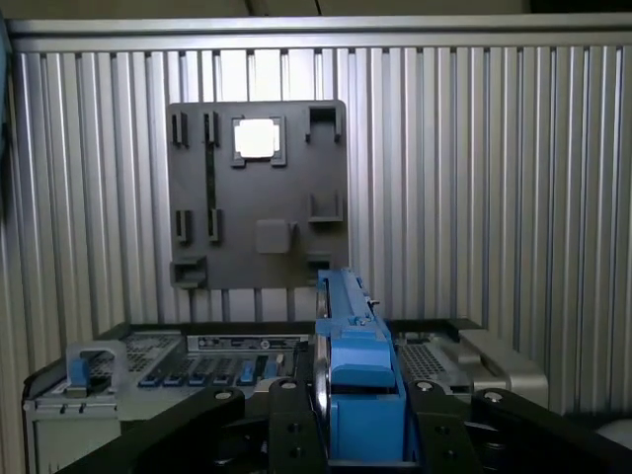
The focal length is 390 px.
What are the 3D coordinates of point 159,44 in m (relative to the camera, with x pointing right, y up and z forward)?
(-0.180, 0.228, 0.447)

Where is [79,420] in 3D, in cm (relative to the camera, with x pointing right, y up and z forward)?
(-18.7, -14.1, 30.6)

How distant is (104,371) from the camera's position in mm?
344

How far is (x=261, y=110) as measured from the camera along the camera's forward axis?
1.461ft

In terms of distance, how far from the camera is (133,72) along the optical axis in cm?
45.1

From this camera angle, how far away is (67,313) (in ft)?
1.515

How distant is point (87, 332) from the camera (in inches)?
18.22

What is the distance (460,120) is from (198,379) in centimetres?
39.7

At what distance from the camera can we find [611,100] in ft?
1.526

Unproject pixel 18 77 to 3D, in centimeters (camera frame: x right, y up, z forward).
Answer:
(-34.5, 19.2, 45.0)

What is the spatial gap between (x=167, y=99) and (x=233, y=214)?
15.6cm

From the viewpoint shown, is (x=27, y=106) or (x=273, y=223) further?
(x=27, y=106)

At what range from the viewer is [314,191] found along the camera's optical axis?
45.3cm

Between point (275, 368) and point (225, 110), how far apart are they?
0.949ft

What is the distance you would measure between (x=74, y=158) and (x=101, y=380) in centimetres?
27.2

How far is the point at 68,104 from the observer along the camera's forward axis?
1.485ft

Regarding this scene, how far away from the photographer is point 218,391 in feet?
0.362

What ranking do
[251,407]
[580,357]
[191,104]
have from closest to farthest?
[251,407] → [191,104] → [580,357]

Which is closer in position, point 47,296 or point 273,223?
point 273,223

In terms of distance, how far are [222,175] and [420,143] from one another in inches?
9.19

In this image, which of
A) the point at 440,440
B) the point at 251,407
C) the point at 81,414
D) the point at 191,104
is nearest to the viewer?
the point at 440,440

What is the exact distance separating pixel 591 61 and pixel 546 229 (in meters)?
0.206
